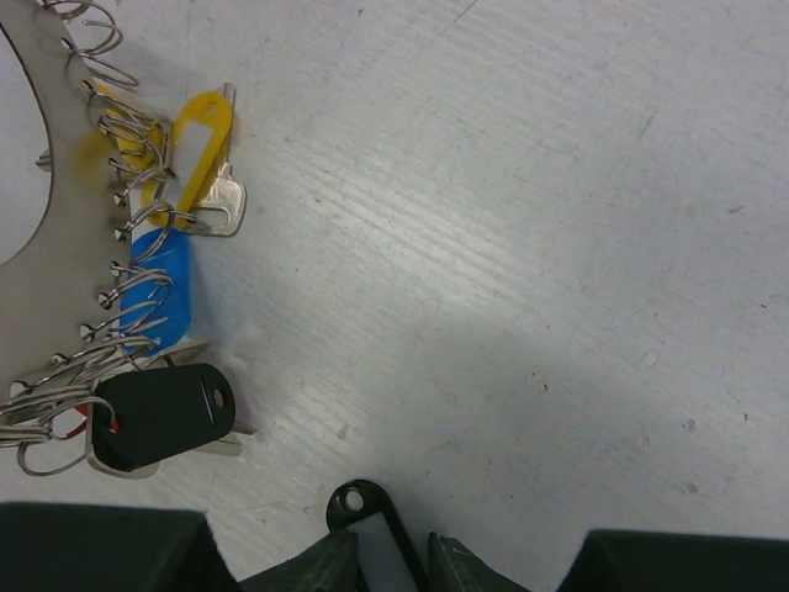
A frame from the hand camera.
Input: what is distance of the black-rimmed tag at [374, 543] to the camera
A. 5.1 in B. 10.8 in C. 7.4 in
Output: A
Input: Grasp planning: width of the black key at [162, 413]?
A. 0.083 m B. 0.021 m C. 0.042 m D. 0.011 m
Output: B
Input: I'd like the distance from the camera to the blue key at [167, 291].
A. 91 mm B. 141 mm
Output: B
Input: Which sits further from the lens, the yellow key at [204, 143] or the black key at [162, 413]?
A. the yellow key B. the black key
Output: A
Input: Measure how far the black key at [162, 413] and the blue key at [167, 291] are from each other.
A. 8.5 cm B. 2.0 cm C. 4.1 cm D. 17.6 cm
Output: C
